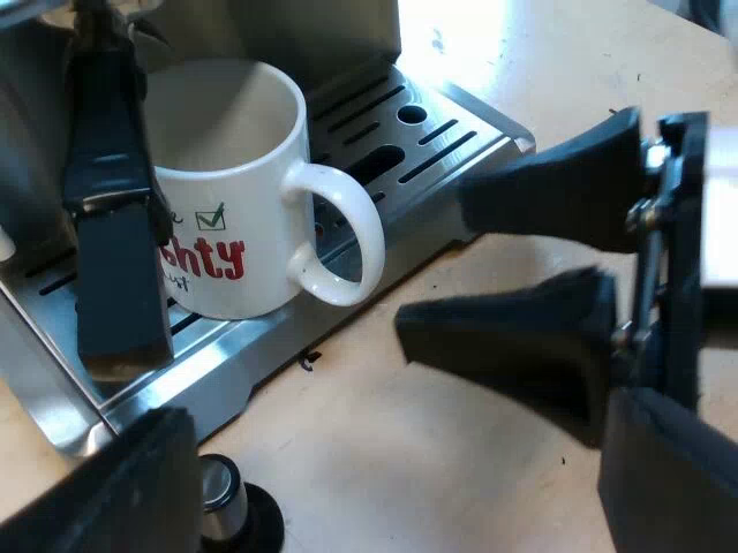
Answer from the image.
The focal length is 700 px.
the dark holder handle seen at (x=110, y=207) distance to camera = 19.1 centimeters
the tamper seen at (x=225, y=507) distance to camera = 27.6 centimeters
the spot at (x=588, y=98) distance to camera = 55.4 centimeters
the white mug seen at (x=231, y=196) distance to camera = 27.7 centimeters
the spot at (x=90, y=254) distance to camera = 18.3 centimeters
the spot at (x=283, y=104) distance to camera = 31.2 centimeters
distance from the dark holder handle seen at (x=110, y=207) to the white mug seen at (x=231, y=196) = 8.8 centimeters
depth at the spot at (x=140, y=217) = 19.1 centimeters
